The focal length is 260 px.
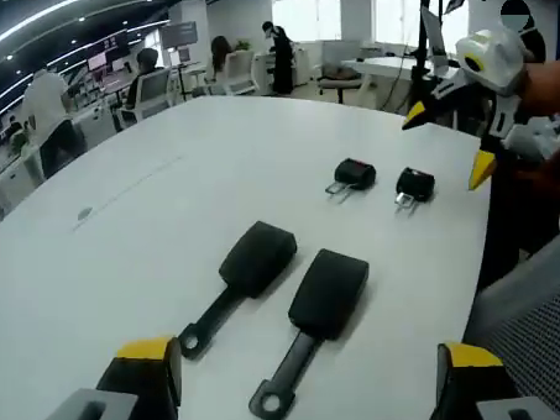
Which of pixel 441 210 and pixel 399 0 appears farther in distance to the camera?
pixel 399 0

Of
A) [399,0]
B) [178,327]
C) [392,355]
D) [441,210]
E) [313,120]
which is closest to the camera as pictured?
[392,355]

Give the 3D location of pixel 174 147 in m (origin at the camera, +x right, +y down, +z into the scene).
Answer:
(-0.234, -0.137, 0.537)

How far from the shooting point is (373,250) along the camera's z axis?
264 millimetres

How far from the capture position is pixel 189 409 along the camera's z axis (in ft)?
0.486

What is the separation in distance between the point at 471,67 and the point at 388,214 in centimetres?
21.6

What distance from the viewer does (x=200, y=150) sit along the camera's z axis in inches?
19.86

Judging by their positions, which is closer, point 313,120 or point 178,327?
point 178,327

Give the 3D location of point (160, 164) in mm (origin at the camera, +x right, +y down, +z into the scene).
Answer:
(-238, -89, 476)

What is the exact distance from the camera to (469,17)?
2338mm

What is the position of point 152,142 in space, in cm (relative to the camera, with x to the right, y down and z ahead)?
(-32.4, -16.9, 59.2)

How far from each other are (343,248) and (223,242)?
135 mm

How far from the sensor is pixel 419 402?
137 millimetres

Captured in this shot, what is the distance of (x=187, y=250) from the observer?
29.1 cm

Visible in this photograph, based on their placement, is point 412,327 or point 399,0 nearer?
point 412,327

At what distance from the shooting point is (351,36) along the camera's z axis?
3717mm

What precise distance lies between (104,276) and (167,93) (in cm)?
220.0

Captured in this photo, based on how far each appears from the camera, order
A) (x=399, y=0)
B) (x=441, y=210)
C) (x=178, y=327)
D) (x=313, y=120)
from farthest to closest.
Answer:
(x=399, y=0) → (x=313, y=120) → (x=441, y=210) → (x=178, y=327)

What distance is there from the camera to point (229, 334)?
204mm

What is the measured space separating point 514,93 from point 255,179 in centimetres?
37.9

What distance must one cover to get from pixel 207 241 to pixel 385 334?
0.216m

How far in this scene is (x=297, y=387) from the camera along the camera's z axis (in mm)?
164

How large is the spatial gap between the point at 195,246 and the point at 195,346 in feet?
0.420
